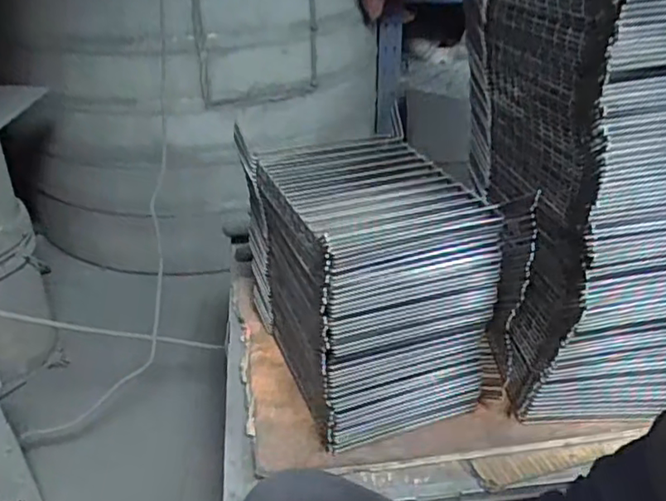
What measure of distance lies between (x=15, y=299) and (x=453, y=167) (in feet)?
4.301

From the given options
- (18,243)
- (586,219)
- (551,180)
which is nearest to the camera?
(586,219)

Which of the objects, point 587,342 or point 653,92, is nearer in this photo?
point 653,92

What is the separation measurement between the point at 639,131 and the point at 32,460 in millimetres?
1089

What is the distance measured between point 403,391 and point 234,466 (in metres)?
0.201

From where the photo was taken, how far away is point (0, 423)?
1.017 m

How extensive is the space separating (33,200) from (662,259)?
1703mm

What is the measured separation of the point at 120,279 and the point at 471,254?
4.600ft

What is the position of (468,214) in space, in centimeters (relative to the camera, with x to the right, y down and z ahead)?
(13.5, -3.6, 61.4)

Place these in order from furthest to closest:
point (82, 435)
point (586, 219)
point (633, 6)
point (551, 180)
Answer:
point (82, 435) > point (551, 180) > point (586, 219) > point (633, 6)

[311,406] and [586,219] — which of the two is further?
[311,406]

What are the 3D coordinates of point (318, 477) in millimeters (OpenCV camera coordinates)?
(-13, 203, 550)

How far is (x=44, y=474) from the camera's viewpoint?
109.3cm

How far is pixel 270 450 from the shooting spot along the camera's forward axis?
678mm

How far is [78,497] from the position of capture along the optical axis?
43.50 inches

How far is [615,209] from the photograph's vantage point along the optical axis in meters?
0.595

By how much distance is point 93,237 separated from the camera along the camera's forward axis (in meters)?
1.731

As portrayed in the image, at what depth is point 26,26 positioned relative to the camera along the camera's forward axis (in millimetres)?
1633

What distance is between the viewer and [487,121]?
2.684 ft

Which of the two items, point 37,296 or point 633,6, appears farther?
point 37,296

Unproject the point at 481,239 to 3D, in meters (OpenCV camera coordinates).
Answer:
(0.147, -0.011, 0.606)

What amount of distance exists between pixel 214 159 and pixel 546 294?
1.010 m

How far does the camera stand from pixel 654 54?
561mm
